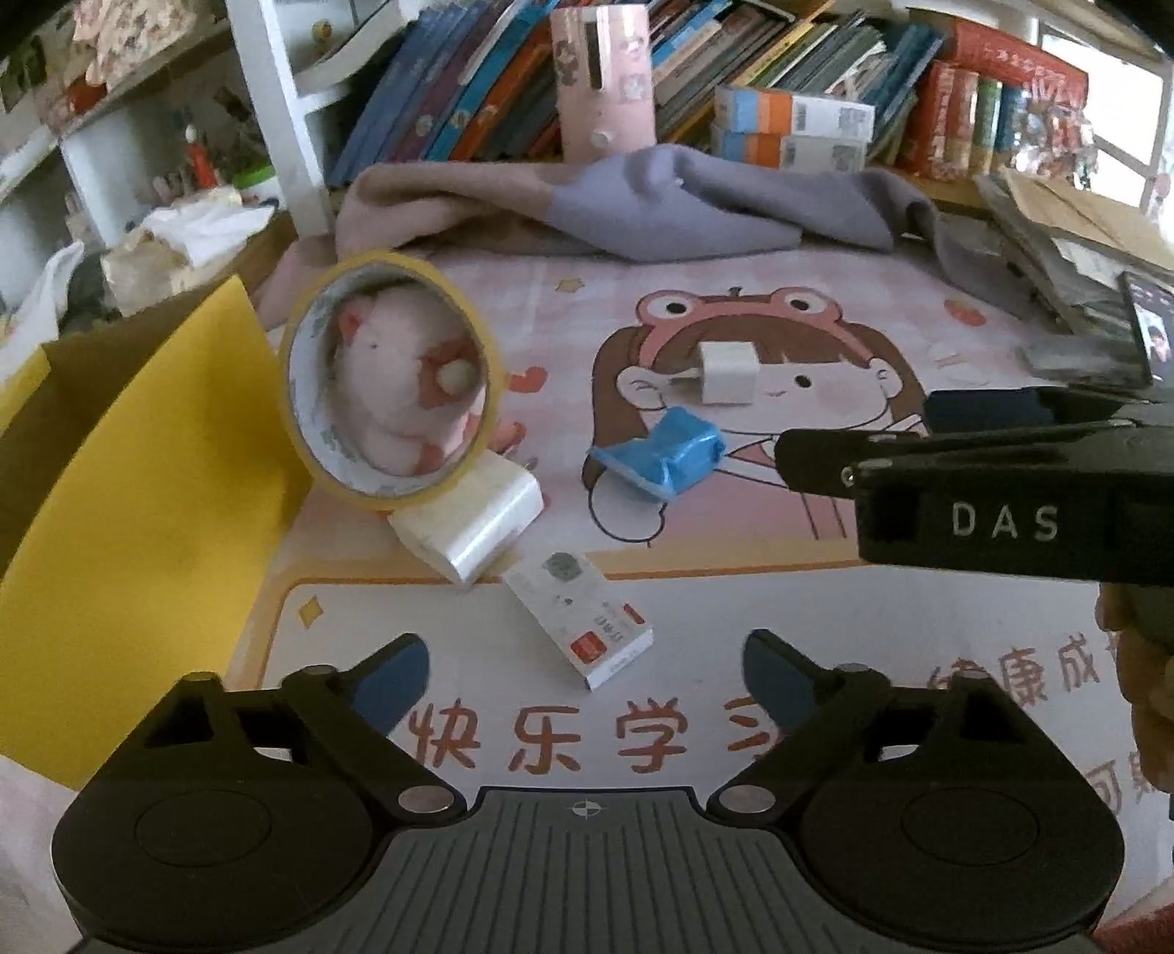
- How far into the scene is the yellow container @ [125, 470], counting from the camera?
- around 0.145 m
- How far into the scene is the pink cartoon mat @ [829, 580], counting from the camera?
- around 0.210 m
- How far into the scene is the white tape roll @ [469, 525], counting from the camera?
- around 0.209 m
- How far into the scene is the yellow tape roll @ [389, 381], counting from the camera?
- around 0.187 m
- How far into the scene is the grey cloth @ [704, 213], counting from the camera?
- around 0.361 m
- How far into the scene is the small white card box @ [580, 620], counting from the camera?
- around 0.193 m
